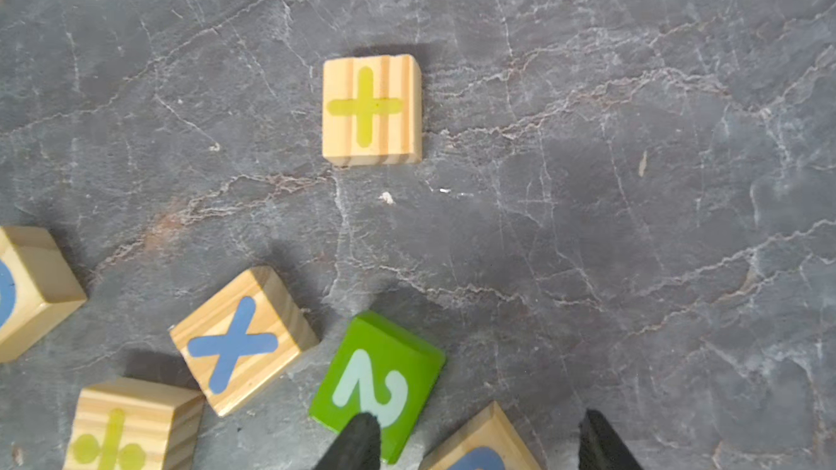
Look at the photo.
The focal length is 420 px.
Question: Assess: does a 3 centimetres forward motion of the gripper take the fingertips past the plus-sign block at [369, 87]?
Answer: No

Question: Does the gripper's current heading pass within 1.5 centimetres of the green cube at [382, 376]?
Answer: No

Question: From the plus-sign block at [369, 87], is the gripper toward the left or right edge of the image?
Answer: Right

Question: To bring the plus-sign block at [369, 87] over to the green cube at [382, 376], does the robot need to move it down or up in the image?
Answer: Down

